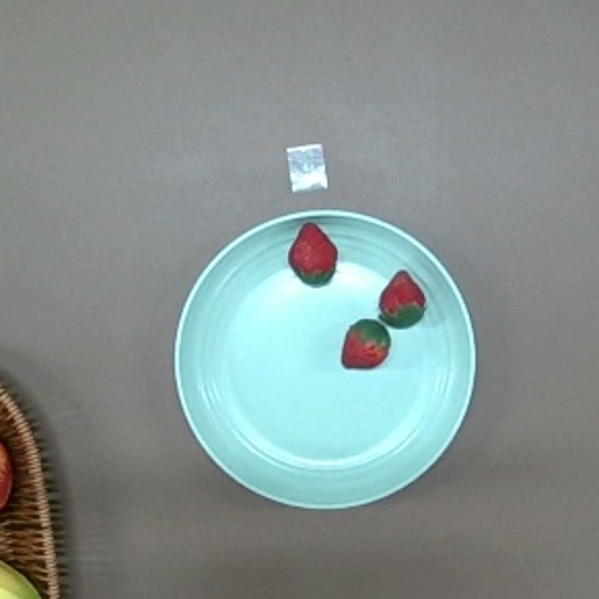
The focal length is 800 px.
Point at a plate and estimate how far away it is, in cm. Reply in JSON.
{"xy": [313, 433], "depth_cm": 54.9}
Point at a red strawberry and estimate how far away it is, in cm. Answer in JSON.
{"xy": [313, 258], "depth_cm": 51.1}
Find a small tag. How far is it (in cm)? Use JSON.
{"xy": [303, 159], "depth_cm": 53.5}
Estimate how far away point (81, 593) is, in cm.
56.3
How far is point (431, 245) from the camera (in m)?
0.542
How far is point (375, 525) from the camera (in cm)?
55.9
